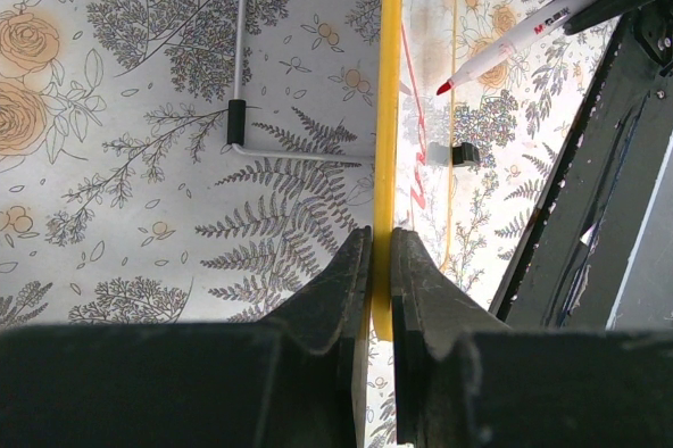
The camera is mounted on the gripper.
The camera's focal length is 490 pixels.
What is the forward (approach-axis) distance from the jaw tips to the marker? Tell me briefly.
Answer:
Along the gripper's pointing direction, the marker lies ahead of the fingertips by 3.5 in.
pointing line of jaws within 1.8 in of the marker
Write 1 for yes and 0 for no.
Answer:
0
